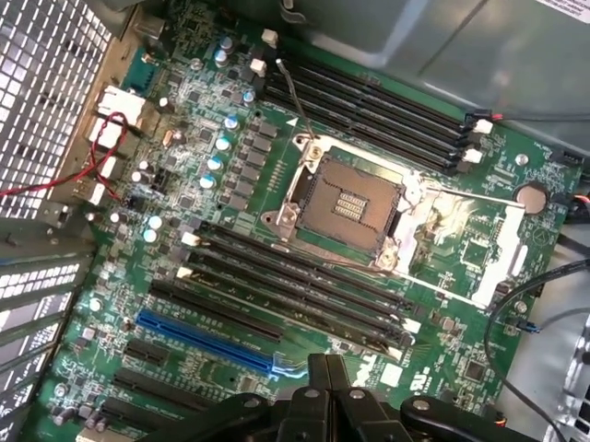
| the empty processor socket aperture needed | 60 millimeters |
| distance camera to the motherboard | 236 millimeters |
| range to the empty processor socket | 241 millimeters |
